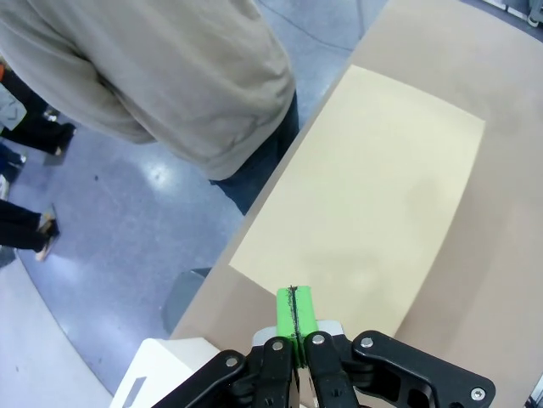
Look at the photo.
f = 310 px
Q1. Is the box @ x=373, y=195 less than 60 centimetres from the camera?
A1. Yes

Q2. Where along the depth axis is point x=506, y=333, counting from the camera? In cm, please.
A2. 35.9 centimetres

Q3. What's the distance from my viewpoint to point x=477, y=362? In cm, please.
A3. 36.3 centimetres

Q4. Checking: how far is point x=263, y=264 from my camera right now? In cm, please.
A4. 37.2 centimetres

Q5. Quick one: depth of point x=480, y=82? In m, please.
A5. 0.470 metres

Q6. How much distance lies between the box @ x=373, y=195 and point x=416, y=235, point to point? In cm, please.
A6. 7.0 centimetres

